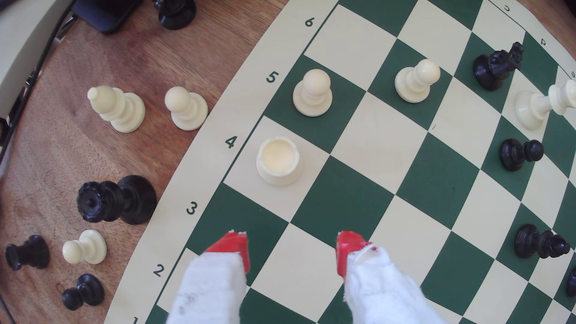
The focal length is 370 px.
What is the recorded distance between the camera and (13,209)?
16.1cm

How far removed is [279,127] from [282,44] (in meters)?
0.043

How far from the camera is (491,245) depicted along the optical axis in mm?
177

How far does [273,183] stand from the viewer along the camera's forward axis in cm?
16.8

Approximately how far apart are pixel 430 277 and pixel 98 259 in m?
0.173

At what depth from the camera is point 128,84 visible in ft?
0.563

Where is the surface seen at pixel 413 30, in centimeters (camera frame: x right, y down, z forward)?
(6.1, -7.7, 18.3)

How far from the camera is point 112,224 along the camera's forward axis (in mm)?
166

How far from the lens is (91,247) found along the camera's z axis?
15.6 centimetres

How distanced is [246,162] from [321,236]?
0.162 feet

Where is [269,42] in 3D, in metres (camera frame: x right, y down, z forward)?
(-0.017, -0.064, 0.177)

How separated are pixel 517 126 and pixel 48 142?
0.909 ft

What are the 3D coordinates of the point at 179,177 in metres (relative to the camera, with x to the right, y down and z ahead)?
(-0.059, 0.004, 0.169)

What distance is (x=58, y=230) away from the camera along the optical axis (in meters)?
0.163

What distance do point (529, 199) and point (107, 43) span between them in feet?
0.864

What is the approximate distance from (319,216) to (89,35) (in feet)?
0.560

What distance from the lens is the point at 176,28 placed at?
173mm

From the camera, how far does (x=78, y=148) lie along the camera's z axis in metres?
0.167
